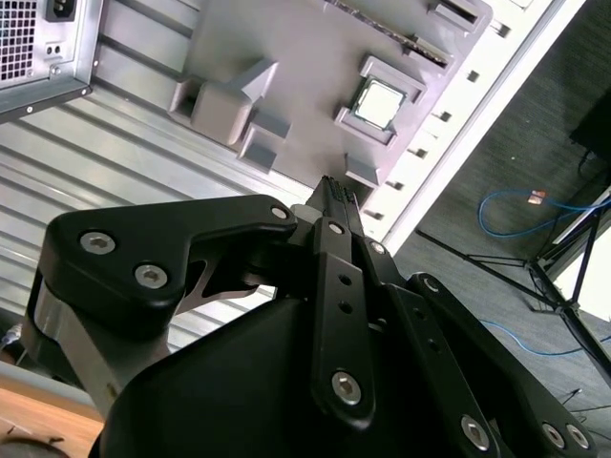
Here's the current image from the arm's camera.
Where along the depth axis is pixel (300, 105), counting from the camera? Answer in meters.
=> about 0.348 m
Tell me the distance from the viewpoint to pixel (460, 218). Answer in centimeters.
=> about 134.6 cm
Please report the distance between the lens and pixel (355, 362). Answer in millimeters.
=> about 72 mm
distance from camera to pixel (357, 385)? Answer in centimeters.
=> about 6.8 cm
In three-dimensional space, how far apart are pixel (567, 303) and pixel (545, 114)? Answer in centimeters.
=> about 56.3 cm
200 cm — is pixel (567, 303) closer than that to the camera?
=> yes
